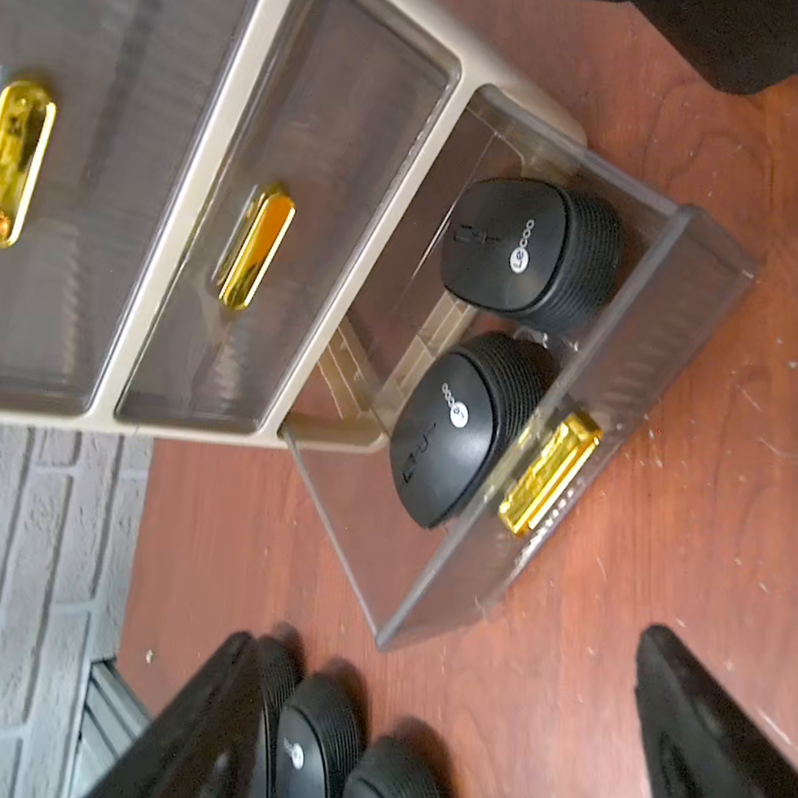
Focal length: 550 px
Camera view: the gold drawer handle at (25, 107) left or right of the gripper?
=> left
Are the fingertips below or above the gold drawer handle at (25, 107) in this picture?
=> below
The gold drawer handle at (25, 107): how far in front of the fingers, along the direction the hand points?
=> 107 millimetres
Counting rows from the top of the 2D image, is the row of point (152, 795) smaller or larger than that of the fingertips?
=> larger
